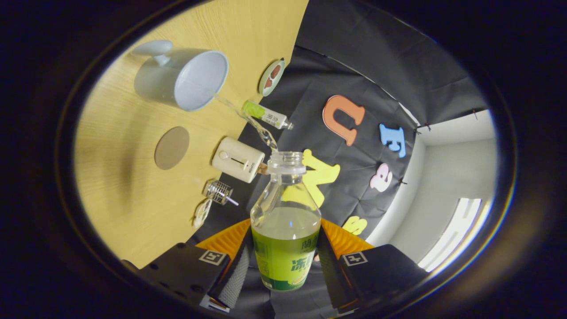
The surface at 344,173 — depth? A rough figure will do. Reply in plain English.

I'd estimate 850 millimeters.

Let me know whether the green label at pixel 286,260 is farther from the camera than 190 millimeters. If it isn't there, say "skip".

no

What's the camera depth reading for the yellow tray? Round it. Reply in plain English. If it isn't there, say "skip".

skip

